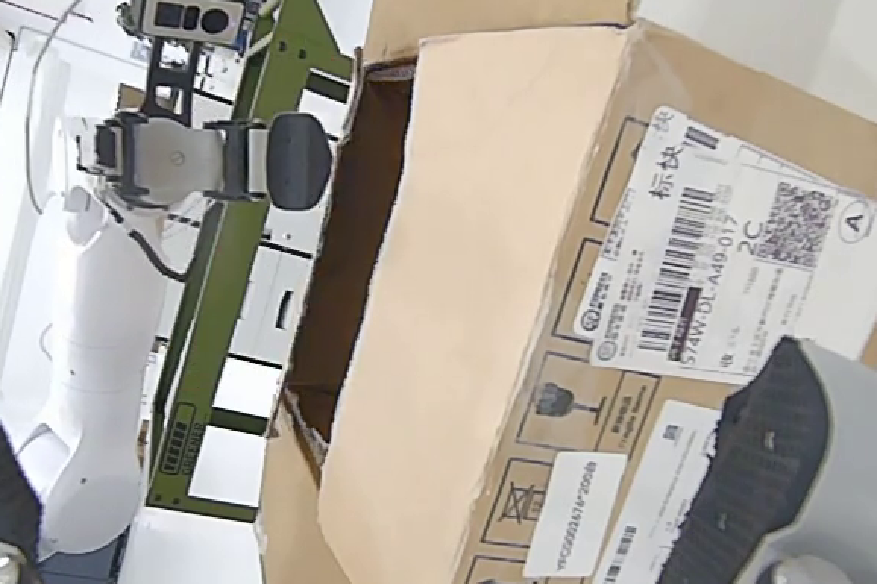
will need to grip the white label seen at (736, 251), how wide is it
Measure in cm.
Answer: about 7.7 cm
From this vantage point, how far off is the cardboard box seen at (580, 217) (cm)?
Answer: about 22.2 cm
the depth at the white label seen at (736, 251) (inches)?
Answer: about 9.5 in
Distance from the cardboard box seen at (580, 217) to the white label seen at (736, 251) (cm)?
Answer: about 6.3 cm
